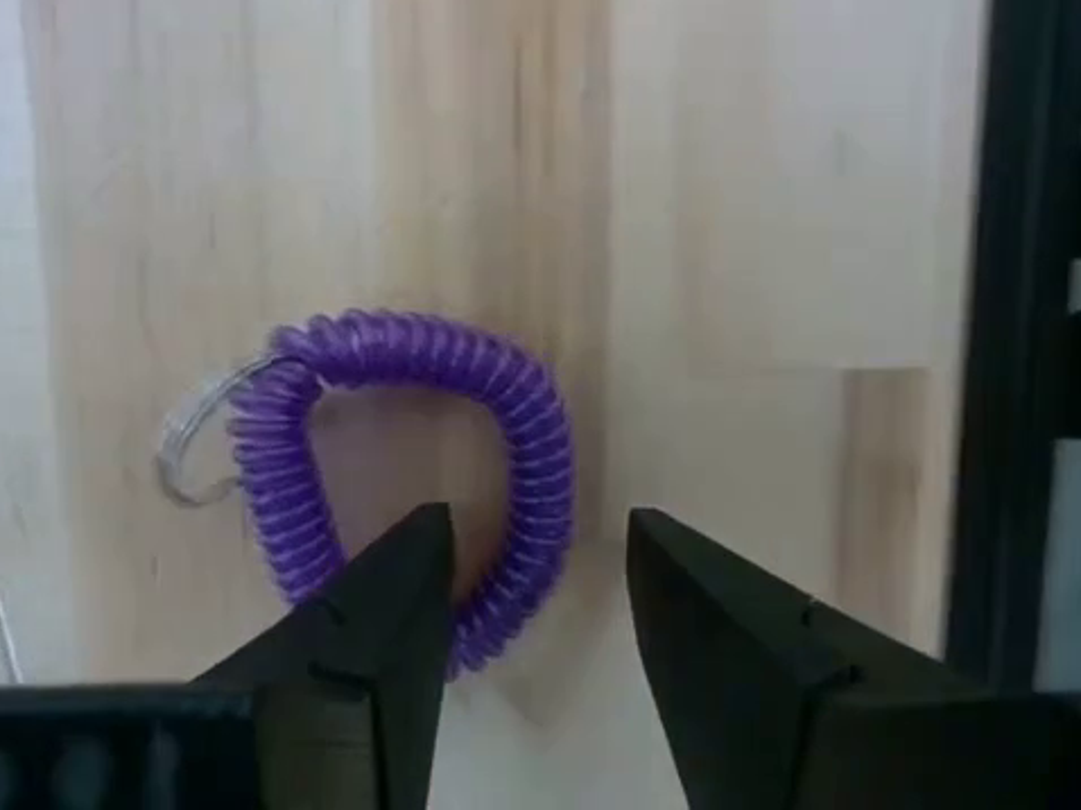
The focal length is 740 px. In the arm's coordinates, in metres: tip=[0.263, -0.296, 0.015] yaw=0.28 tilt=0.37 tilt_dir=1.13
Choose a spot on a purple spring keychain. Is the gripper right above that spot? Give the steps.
Purple spring keychain: pixel (525, 458)
Where the gripper would land: (544, 536)
Error right in the image ≈ -0.005 m
Error up in the image ≈ 0.013 m
Image right, in the arm's axes = (cos(yaw), sin(yaw)) = (cos(0.28), sin(0.28)) = (0.961, 0.276)
Image up, in the arm's axes = (-sin(yaw), cos(yaw)) = (-0.276, 0.961)
Move = error right × image right + error up × image up = -0.005 × (0.961, 0.276) + 0.013 × (-0.276, 0.961) = (-0.008, 0.011) m
Goal = tip + move = (0.263, -0.296) + (-0.008, 0.011) = (0.255, -0.285) m
Distance to move = √((-0.008)² + 0.011²) = 0.014 m
Lined up (within 0.02 m)? 0.014 < 0.02, so yes
